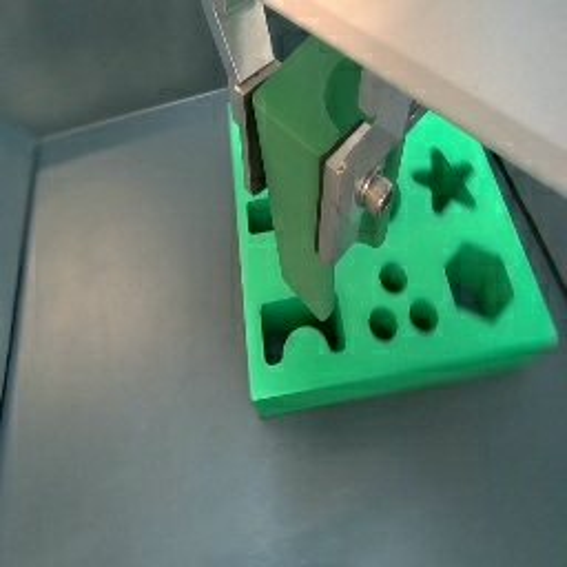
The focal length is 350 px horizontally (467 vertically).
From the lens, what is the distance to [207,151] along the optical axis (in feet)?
1.291

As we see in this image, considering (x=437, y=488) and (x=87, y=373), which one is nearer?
(x=437, y=488)

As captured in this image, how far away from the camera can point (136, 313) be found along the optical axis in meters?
0.327

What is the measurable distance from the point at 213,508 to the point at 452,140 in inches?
12.47

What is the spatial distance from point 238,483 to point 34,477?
167 mm

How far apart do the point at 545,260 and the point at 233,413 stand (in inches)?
12.28

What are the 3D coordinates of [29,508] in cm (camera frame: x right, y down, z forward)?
(-19.6, 13.4, 27.2)

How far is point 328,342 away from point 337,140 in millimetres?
205

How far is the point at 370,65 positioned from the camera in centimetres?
7.7

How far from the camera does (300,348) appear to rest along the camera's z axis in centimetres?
25.8

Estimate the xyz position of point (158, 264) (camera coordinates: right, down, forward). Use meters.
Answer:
(-0.119, -0.014, 0.345)

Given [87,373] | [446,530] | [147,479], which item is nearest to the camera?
[446,530]

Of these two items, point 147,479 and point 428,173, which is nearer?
point 147,479

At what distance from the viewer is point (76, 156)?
0.400 metres

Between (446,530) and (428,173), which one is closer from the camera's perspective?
(446,530)

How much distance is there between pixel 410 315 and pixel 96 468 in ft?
0.891

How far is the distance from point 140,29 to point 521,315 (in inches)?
16.29

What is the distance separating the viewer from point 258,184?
0.496 feet

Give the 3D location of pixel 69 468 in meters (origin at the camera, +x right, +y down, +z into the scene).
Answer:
(-0.170, 0.114, 0.281)

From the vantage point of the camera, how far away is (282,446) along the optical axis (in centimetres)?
28.1

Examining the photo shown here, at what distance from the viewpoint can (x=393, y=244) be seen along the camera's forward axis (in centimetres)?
28.4

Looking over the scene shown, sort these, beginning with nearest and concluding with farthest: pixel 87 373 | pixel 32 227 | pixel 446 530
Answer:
pixel 446 530, pixel 87 373, pixel 32 227

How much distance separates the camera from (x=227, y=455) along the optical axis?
0.280 metres
